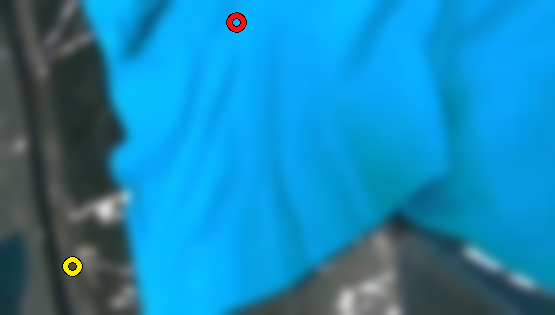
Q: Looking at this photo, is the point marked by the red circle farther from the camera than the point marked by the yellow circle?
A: No.
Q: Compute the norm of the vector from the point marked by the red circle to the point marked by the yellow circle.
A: The distance is about 140 millimeters.
